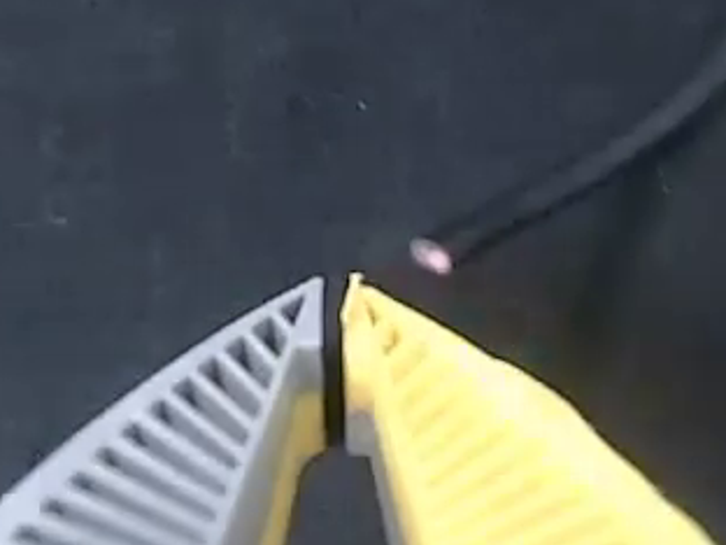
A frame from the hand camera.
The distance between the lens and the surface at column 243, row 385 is 4.4 inches.
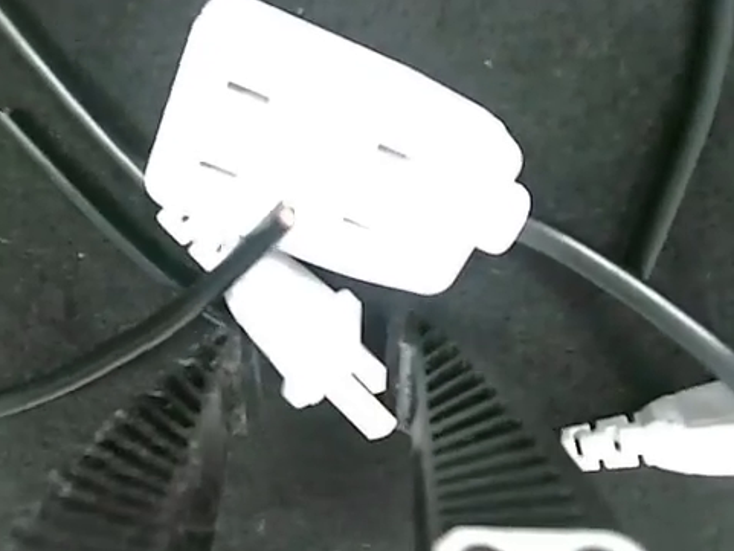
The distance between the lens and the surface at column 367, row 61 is 4.0 inches.
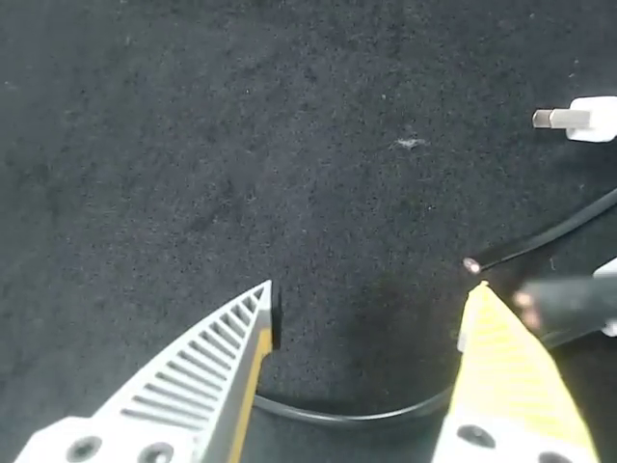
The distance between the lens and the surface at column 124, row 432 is 2.9 inches.
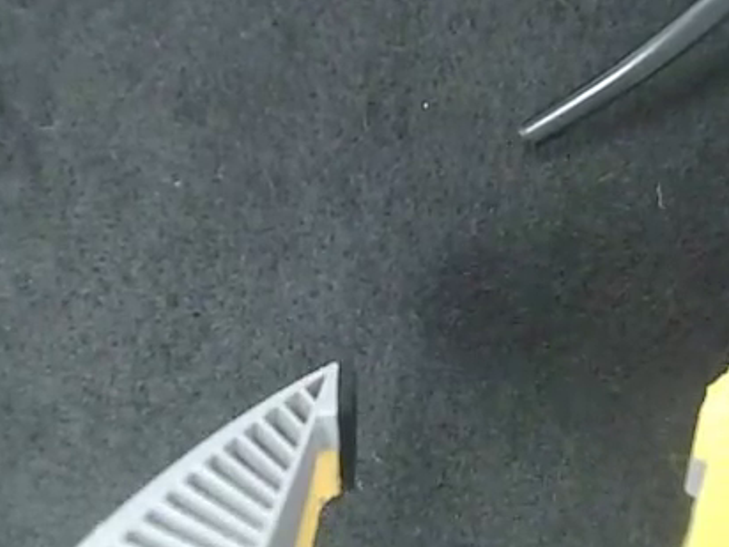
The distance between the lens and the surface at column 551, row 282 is 5.9 inches.
